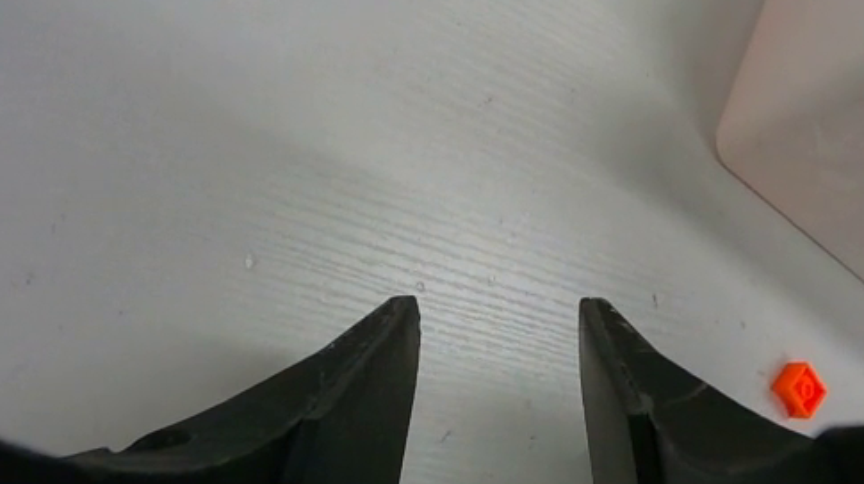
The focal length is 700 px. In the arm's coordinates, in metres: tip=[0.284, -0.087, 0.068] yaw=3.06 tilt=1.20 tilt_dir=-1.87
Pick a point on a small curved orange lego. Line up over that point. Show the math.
Small curved orange lego: at (798, 385)
Where the gripper would land: (408, 343)
Error right in the image ≈ 0.157 m
Error up in the image ≈ -0.010 m
Image right, in the arm's axes = (cos(yaw), sin(yaw)) = (cos(3.06), sin(3.06)) = (-0.997, 0.082)
Image up, in the arm's axes = (-sin(yaw), cos(yaw)) = (-0.082, -0.997)
Move = error right × image right + error up × image up = 0.157 × (-0.997, 0.082) + (-0.010) × (-0.082, -0.997) = (-0.156, 0.023) m
Target = tip + move = (0.284, -0.087) + (-0.156, 0.023) = (0.128, -0.064) m
Distance to move = √((-0.156)² + 0.023²) = 0.158 m
Already lined up (within 0.02 m)? 0.158 ≥ 0.02, so no
